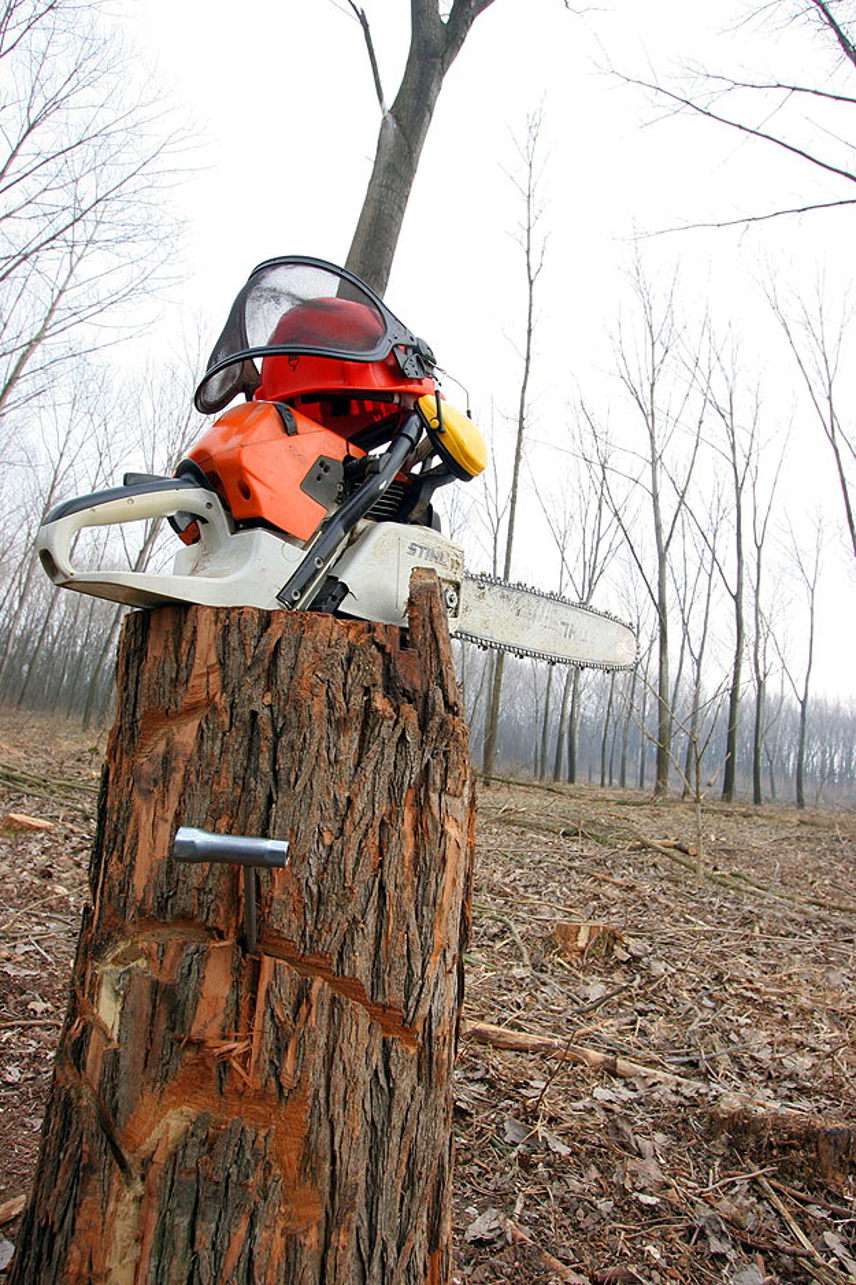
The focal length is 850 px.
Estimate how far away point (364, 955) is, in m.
0.74
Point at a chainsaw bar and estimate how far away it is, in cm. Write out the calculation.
Pixel: (541, 625)
Edges: (459, 604), (636, 651)
Apparent size = √((636 - 459)² + (651 - 604)²) = 183 px
Real size ≈ 32.4 cm
Depth = focal length · real size / apparent size = 850 · 32.4 / 183 = 150.5 cm
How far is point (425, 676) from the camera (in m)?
0.81
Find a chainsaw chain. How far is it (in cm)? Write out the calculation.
Pixel: (530, 651)
Edges: (464, 578), (634, 662)
Apparent size = √((634 - 464)² + (662 - 578)²) = 190 px
Real size ≈ 30.9 cm
Depth = focal length · real size / apparent size = 850 · 30.9 / 190 = 138.2 cm
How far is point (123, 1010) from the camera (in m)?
0.73
